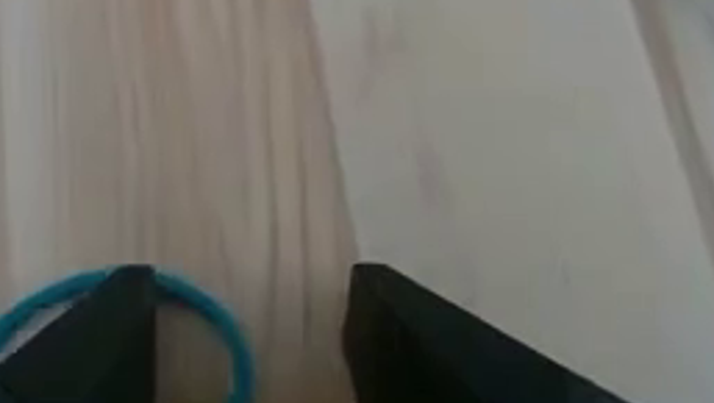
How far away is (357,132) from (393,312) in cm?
2.7

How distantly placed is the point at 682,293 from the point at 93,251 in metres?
0.068

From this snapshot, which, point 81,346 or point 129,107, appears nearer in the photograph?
point 81,346

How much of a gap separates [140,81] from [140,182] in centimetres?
1.3

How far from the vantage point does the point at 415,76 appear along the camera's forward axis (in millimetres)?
116

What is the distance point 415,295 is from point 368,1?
41mm

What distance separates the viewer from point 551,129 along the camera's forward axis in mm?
116

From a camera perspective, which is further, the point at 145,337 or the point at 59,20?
the point at 59,20

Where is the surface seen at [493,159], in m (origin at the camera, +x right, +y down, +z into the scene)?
(0.016, -0.005, 0.114)

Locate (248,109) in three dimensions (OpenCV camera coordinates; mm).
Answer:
(-14, -11, 112)

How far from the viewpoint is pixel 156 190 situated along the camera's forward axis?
107 millimetres

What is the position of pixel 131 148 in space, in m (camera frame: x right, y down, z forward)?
(-0.028, -0.006, 0.108)

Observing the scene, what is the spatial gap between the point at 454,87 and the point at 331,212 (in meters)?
0.023

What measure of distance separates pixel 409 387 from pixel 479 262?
2.5cm

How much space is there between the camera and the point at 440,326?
0.296 feet

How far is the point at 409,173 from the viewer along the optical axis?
112 mm

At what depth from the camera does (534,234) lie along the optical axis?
11.2 cm

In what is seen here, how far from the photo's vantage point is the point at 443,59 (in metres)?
0.117

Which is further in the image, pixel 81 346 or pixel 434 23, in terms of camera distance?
pixel 434 23

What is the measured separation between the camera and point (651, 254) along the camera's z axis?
0.113 metres

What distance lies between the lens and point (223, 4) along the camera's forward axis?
115 mm
